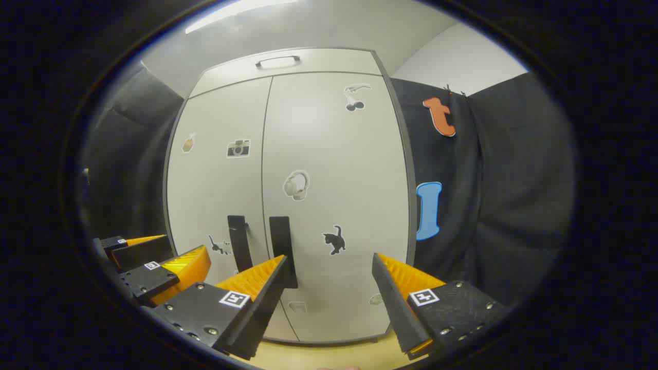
Compute the depth difference, point (442, 108) minus point (248, 200). I need it in centimetres.
33.9
